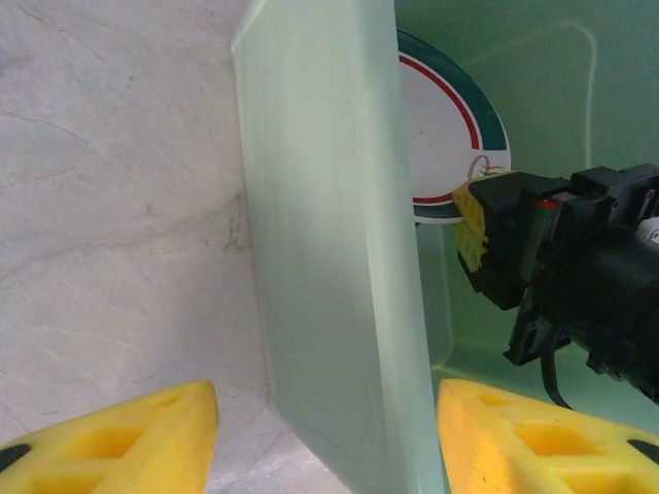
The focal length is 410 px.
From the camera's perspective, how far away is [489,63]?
0.35 metres

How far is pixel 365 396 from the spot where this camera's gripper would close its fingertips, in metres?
0.07

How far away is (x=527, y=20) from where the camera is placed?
0.31 metres

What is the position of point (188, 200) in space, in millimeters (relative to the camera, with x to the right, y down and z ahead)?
(-94, -34, 282)

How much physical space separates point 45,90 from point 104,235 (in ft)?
0.30

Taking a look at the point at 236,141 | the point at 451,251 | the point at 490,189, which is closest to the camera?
the point at 490,189

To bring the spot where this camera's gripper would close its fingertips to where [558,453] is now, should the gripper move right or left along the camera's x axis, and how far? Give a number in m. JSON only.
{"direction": "right", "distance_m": 0.041}

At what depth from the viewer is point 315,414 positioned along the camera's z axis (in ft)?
0.73

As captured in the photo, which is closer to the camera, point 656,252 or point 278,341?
point 656,252

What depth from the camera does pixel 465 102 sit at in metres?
0.30

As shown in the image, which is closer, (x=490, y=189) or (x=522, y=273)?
(x=522, y=273)

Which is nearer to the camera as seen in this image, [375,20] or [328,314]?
[375,20]

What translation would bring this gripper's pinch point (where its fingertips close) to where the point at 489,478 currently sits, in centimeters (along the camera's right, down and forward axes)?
(2.7, 0.3, -2.6)

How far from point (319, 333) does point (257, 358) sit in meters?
0.12

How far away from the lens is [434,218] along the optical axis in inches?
10.58

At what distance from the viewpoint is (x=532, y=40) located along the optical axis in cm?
31.6

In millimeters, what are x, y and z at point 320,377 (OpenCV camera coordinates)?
(-2, 66, 207)

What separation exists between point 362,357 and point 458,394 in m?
0.08

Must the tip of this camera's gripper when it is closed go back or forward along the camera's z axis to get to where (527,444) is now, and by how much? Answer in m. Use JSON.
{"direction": "back", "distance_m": 0.023}

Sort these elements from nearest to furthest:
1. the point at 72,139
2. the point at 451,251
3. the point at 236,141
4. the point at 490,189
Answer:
the point at 490,189
the point at 72,139
the point at 236,141
the point at 451,251

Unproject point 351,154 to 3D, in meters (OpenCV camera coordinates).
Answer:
(0.010, -0.034, 0.146)

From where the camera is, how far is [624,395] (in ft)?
0.93

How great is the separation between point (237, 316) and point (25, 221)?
0.470ft

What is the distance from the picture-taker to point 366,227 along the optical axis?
0.14 meters

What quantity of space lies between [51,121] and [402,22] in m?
0.27

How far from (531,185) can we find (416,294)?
93 millimetres

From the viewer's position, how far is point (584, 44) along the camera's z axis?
0.29 meters
